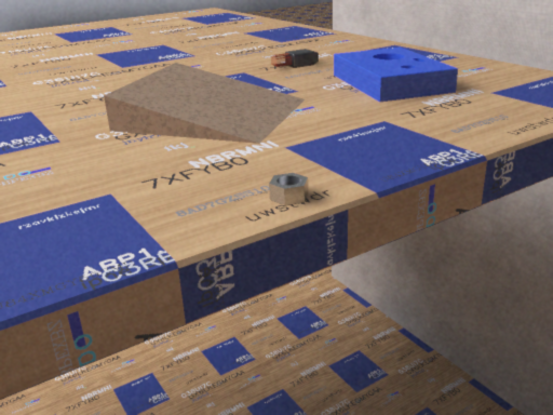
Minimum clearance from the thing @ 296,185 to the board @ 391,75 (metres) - 0.153 m
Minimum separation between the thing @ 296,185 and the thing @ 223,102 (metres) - 0.067 m
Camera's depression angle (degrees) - 26 degrees
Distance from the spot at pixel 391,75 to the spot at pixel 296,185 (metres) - 0.173 m
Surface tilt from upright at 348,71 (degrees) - 0 degrees
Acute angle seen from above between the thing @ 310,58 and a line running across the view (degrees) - 26 degrees
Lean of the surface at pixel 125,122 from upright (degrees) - 0 degrees
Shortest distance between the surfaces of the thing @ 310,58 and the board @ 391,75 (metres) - 0.040 m
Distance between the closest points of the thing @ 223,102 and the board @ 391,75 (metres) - 0.045 m
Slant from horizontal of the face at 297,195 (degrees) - 90 degrees
